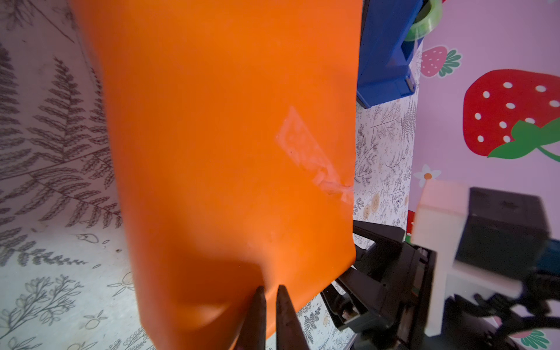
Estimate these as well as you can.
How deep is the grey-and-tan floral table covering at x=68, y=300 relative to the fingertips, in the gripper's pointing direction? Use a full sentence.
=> In the pointing direction, the distance still to close between the jaws and the grey-and-tan floral table covering at x=68, y=300 is 9 millimetres.
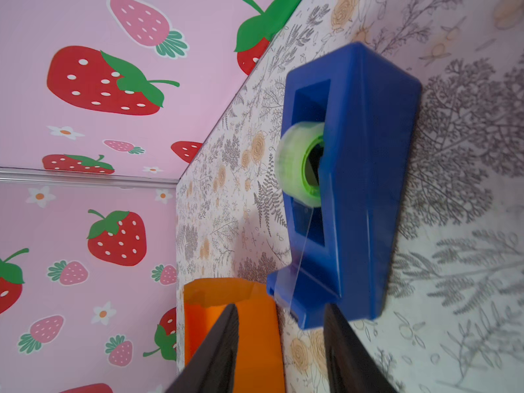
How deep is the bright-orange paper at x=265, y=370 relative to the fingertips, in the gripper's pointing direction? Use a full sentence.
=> In the pointing direction, the distance still to close between the jaws and the bright-orange paper at x=265, y=370 is 65 millimetres.
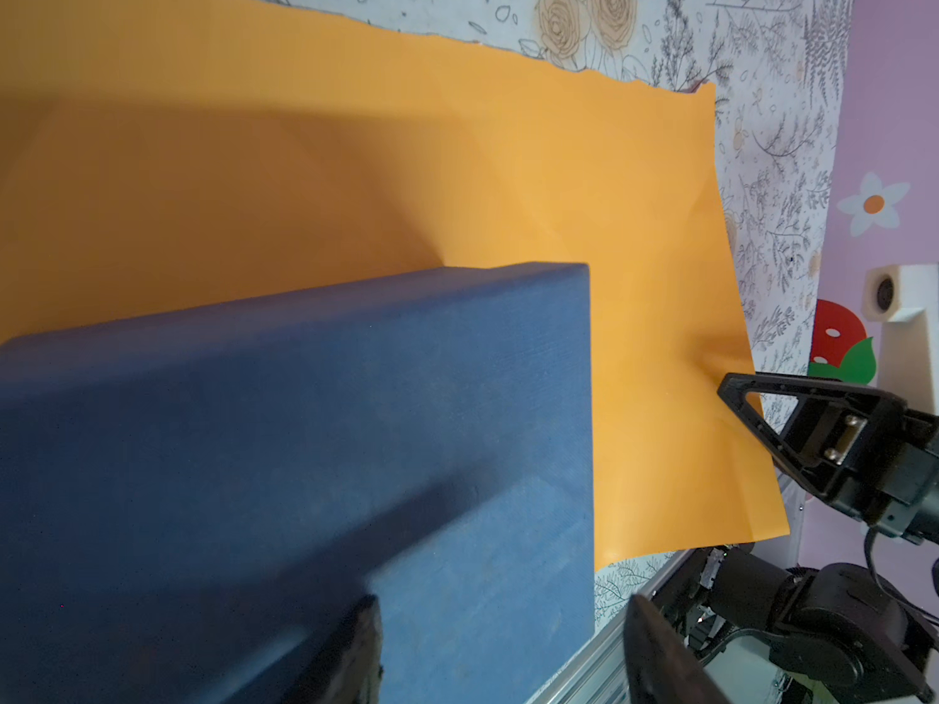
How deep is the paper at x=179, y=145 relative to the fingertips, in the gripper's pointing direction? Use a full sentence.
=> In the pointing direction, the distance still to close between the jaws and the paper at x=179, y=145 is 70 millimetres.
